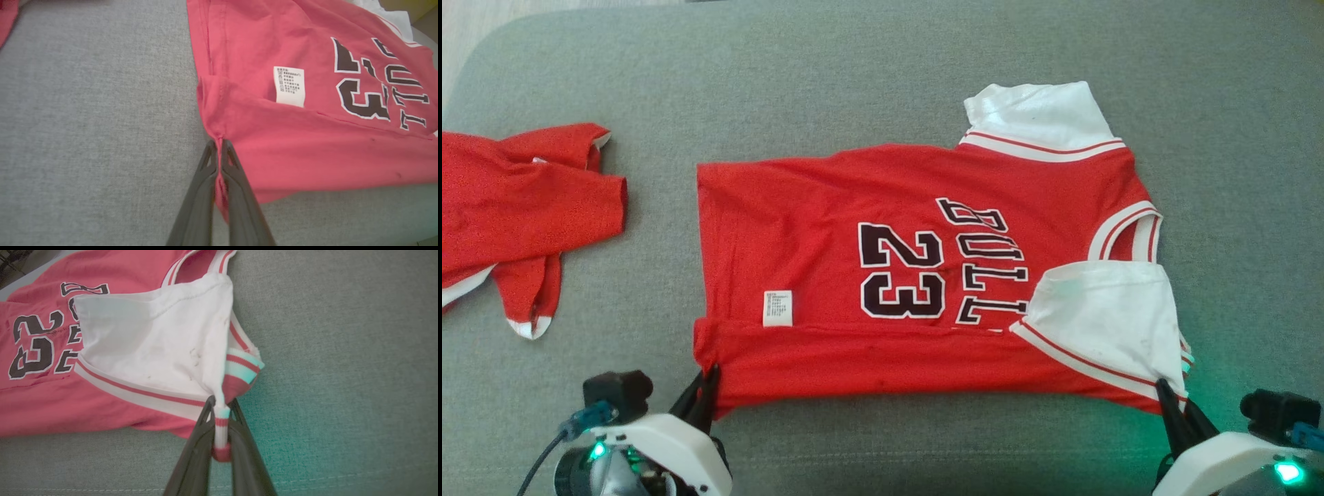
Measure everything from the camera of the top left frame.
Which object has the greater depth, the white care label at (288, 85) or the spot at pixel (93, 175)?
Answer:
The white care label at (288, 85)
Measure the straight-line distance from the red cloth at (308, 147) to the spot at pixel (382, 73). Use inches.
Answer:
Approximately 6.7 inches
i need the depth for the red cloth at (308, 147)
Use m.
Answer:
Approximately 0.133 meters
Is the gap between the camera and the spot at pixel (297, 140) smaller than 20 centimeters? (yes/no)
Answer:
Yes
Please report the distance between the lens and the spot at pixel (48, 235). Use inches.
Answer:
Approximately 3.5 inches
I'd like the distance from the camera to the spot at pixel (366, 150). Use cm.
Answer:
Approximately 14.6 centimeters
